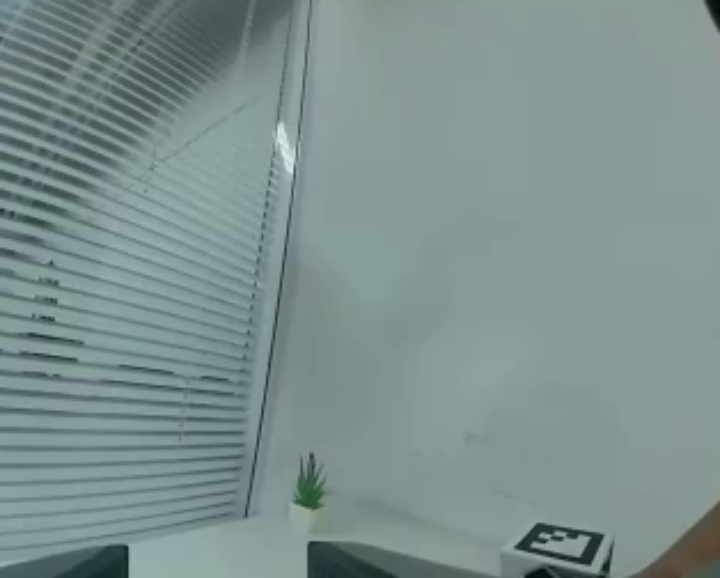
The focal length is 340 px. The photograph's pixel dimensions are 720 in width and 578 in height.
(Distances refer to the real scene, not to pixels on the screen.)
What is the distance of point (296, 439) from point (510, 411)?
410 millimetres

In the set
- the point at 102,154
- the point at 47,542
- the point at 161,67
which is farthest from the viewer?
the point at 161,67

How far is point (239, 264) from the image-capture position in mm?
601

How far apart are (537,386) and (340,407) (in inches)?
14.69

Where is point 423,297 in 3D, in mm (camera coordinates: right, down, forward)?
(124, 14, 718)

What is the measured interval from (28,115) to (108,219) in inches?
6.72

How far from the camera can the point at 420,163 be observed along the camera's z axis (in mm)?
799

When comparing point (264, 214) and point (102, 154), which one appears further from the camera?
point (264, 214)

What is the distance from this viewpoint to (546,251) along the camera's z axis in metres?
0.701

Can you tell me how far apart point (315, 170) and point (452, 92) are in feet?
1.253

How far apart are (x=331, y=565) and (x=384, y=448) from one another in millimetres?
620

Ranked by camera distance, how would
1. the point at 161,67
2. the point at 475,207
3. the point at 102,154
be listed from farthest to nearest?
the point at 475,207, the point at 161,67, the point at 102,154

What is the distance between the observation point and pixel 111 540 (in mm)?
298

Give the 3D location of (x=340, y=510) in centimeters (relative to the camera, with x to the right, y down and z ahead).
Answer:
(-1.4, 42.7, 60.0)

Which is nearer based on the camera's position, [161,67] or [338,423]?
[161,67]

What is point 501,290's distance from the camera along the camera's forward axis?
0.702 m

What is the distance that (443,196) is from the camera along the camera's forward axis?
774mm

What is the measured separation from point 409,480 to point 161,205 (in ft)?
2.150

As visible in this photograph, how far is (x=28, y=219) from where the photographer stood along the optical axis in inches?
11.28

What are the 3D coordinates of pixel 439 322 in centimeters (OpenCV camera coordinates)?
(15.4, 6.1, 70.3)

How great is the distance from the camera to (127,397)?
37.0 cm

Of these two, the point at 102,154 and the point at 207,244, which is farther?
the point at 207,244

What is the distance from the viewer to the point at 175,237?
1.575ft
